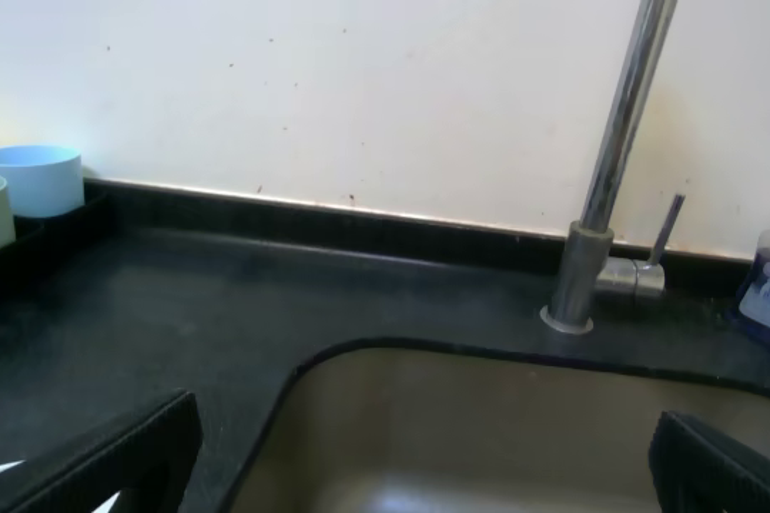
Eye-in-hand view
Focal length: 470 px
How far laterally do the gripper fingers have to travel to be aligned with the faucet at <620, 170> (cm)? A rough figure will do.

Probably 15 cm to the right.

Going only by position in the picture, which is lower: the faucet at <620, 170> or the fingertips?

The fingertips are lower in the picture.

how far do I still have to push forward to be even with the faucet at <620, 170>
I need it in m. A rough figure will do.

That'd be 0.29 m.

